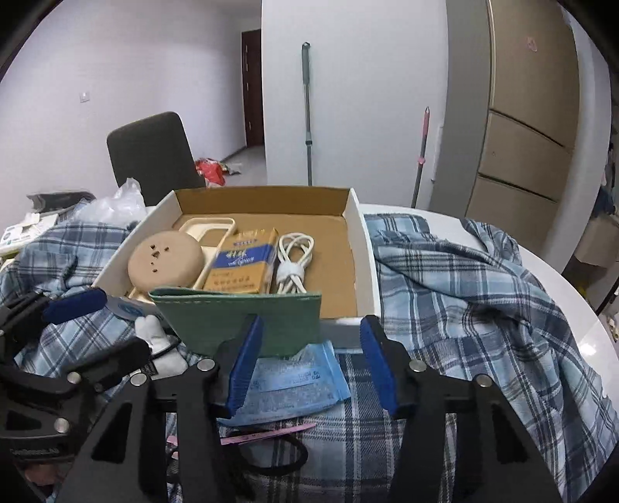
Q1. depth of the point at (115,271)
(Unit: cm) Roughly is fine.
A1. 18

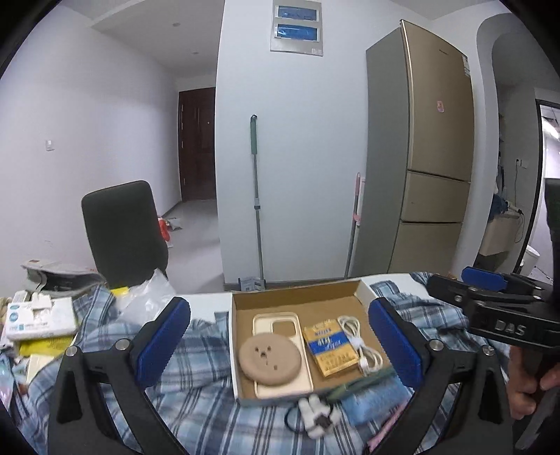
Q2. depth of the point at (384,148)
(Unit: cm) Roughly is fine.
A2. 101

